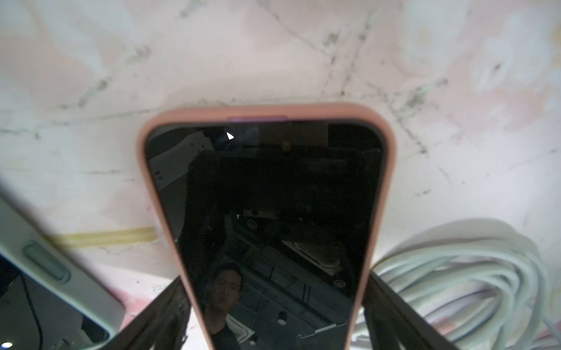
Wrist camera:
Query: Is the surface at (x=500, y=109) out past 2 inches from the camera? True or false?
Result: true
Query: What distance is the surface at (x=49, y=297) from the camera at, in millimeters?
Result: 80 millimeters.
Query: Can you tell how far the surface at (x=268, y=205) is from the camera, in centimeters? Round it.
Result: Its depth is about 7 centimeters.
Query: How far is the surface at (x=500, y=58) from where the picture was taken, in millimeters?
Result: Approximately 61 millimeters.
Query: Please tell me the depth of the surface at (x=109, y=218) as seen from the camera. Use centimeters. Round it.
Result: Somewhere near 7 centimeters.
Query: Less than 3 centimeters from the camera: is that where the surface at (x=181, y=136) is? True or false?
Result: false
